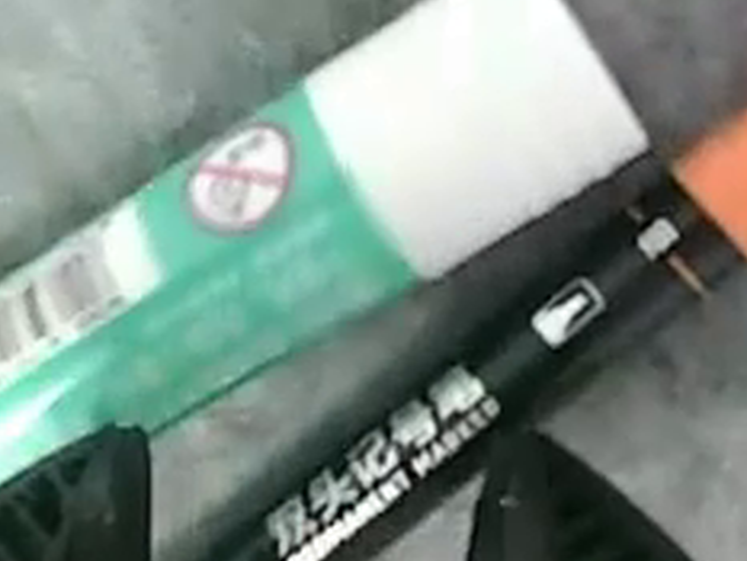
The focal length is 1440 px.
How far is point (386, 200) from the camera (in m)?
0.120
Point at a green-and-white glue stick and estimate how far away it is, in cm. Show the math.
Location: (476, 113)
Edge pixels: (126, 200), (239, 379)
Span in the image = √((239 - 126)² + (379 - 200)²) = 212 px
Real span ≈ 1.9 cm
Depth = focal length · real span / span in the image = 1440 · 1.9 / 212 = 12.9 cm
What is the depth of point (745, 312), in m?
0.130
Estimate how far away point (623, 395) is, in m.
0.133
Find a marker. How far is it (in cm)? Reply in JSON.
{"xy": [716, 209], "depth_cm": 12.2}
